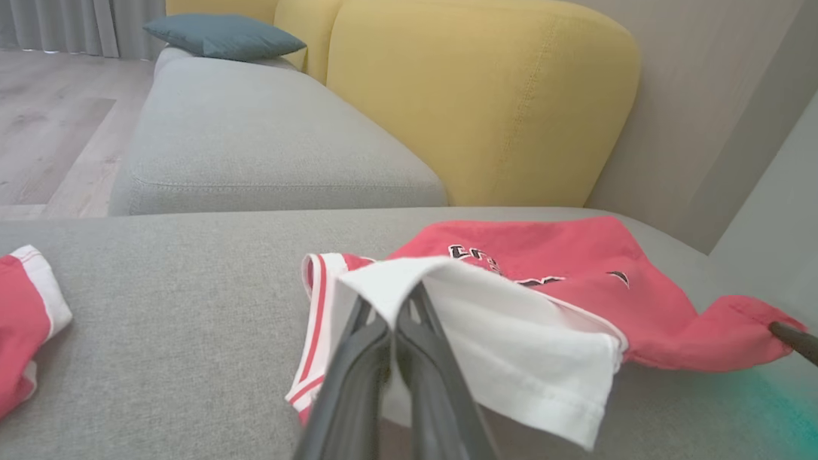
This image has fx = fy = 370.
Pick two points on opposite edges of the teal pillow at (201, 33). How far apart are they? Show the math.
True span ~ 65.3 cm
Opposite edges: (144, 26), (305, 46)
Apparent span = sqrt((305 - 144)**2 + (46 - 26)**2) = 162 px
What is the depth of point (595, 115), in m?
0.668
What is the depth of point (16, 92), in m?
1.687
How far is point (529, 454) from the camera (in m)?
0.207
